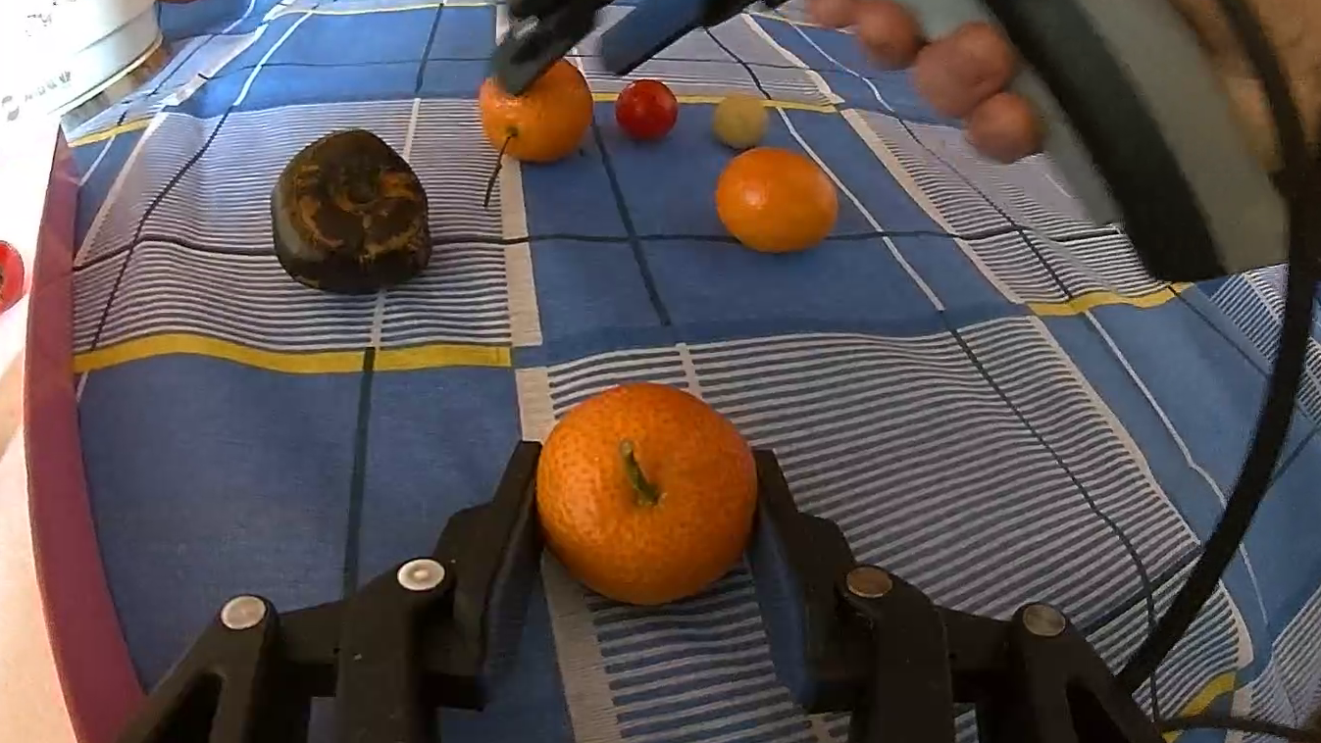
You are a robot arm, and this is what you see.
The dark brown fruit @ <350, 209> is not as close as the tomato @ <644, 111> to which side edge of the photo, right or left?

Right

A shout from the camera bounces off each object. Which of the tangerine @ <644, 473> or the dark brown fruit @ <350, 209> sends its echo back slower?

The dark brown fruit

Would it be a mistake to say the tomato @ <644, 111> is farther from the camera than the tangerine @ <644, 473>?

No

If the dark brown fruit @ <350, 209> started tipping sideways toward the small beige fruit @ <742, 116>, which side of the dark brown fruit @ <350, 209>, left or right as the camera sees it, would need a brace?

Right

A shout from the camera bounces off each object. Which of the small beige fruit @ <742, 116> or the dark brown fruit @ <350, 209> sends its echo back slower?

The small beige fruit

